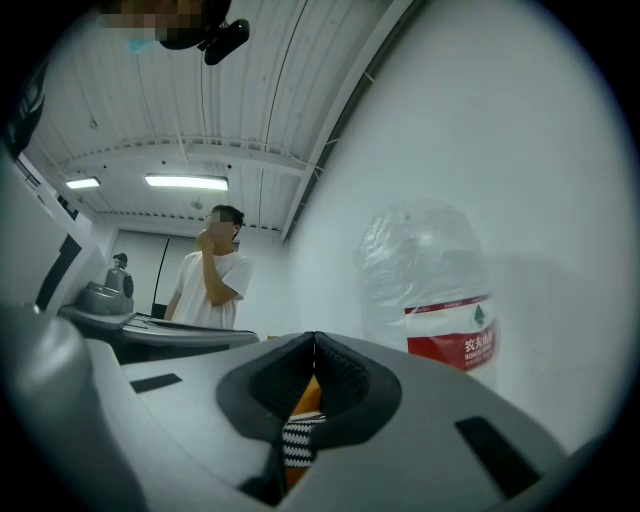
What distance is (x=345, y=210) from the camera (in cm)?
101.0

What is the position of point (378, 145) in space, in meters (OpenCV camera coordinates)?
(0.337, -0.636, 0.710)

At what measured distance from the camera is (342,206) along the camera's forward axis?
3.481ft

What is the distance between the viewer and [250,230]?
2.92m

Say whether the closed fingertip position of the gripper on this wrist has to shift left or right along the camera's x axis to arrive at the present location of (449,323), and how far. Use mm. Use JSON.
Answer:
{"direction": "right", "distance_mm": 177}

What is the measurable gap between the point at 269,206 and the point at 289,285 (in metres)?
1.36

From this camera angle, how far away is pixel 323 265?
1260 millimetres

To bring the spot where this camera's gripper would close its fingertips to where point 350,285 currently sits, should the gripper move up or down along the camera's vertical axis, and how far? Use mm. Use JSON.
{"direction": "down", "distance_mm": 111}

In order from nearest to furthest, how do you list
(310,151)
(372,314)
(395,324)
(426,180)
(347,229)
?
(395,324)
(372,314)
(426,180)
(347,229)
(310,151)

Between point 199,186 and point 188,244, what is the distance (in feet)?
6.21

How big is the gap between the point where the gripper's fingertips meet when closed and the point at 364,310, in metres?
0.21

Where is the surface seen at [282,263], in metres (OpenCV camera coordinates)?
(-0.718, 0.121, 2.901)

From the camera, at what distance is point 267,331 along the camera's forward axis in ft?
7.83

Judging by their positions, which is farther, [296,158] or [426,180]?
[296,158]

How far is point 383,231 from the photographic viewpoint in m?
0.26

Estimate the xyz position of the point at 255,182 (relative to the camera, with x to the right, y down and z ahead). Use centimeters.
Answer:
(-88.1, -103.8, 187.6)

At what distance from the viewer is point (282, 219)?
2745 mm

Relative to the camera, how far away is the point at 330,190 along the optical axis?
1.31 metres

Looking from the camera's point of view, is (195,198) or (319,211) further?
(195,198)

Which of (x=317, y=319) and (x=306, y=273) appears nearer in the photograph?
(x=317, y=319)

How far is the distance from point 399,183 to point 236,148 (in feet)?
5.71

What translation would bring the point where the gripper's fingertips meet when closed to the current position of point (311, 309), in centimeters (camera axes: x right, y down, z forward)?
(-6.6, 44.4, 128.5)

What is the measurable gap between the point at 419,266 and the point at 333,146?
164.8cm

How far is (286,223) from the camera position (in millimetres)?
2561

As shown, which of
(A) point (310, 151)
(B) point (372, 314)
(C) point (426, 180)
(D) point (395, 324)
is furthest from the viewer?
(A) point (310, 151)

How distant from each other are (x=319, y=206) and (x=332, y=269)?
30.62 inches

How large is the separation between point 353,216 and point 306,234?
1019 mm
